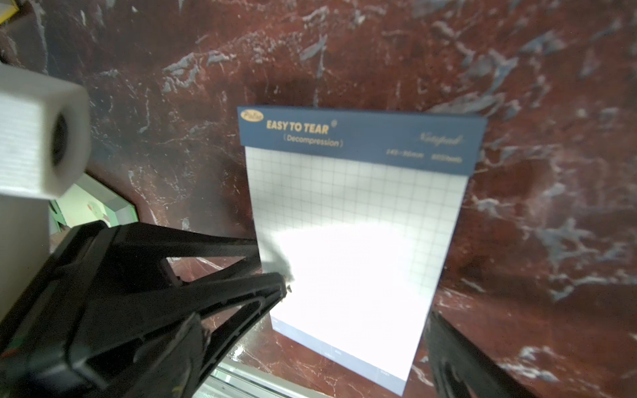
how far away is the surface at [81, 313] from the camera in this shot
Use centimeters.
8.1 cm
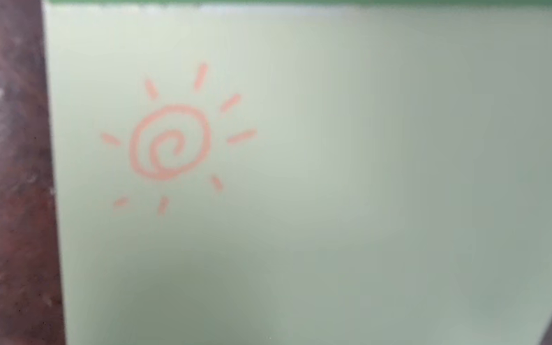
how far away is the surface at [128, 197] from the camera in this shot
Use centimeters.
6.6 cm
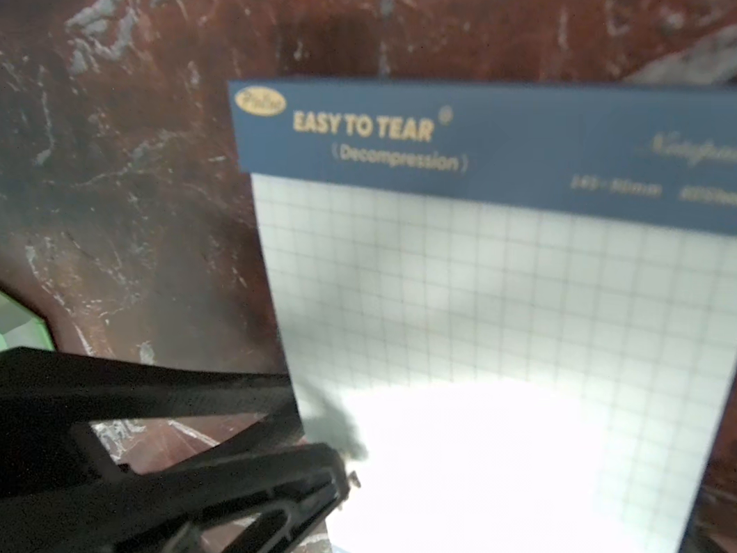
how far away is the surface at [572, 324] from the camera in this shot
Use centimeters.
7.4 cm
